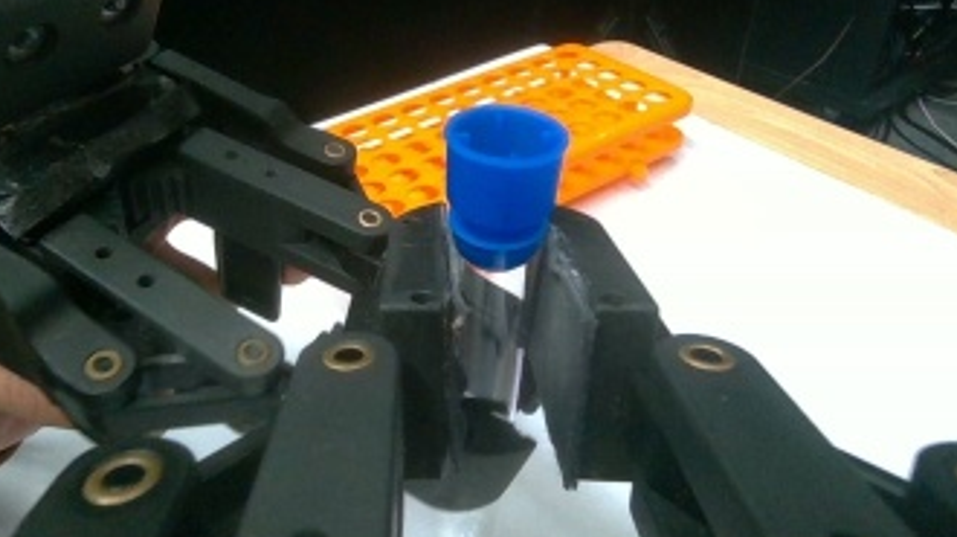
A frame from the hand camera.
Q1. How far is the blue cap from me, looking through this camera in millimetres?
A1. 66 millimetres

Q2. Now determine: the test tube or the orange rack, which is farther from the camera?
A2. The orange rack

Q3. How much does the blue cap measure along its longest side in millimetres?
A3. 19 millimetres

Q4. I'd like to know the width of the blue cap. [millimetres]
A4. 11 millimetres

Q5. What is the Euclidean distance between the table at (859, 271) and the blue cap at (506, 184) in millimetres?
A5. 354 millimetres

